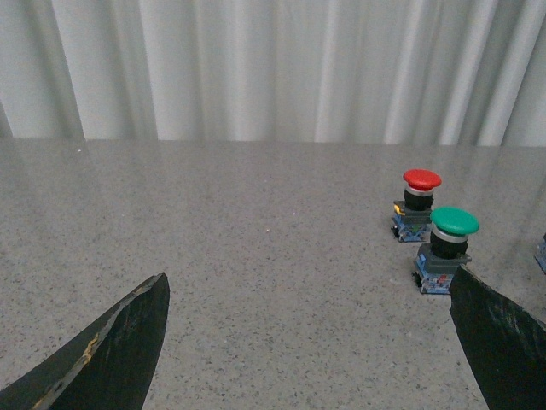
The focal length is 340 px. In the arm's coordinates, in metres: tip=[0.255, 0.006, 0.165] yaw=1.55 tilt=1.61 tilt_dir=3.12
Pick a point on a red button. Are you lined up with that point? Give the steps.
Red button: at (421, 179)
Spot straight below the gripper: below the picture
Gap right in the picture ≈ 0.144 m
Gap up in the picture ≈ 0.243 m
Picture right, in the arm's axes = (cos(yaw), sin(yaw)) = (cos(1.55), sin(1.55)) = (0.021, 1.000)
Picture up, in the arm's axes = (-sin(yaw), cos(yaw)) = (-1.000, 0.021)
Move = gap right × picture right + gap up × picture up = 0.144 × (0.021, 1.000) + 0.243 × (-1.000, 0.021) = (-0.240, 0.149) m
New position = tip + move = (0.255, 0.006) + (-0.240, 0.149) = (0.015, 0.155) m
Distance to move = √((-0.240)² + 0.149²) = 0.282 m
Lined up (within 0.02 m)? 0.282 ≥ 0.02, so no
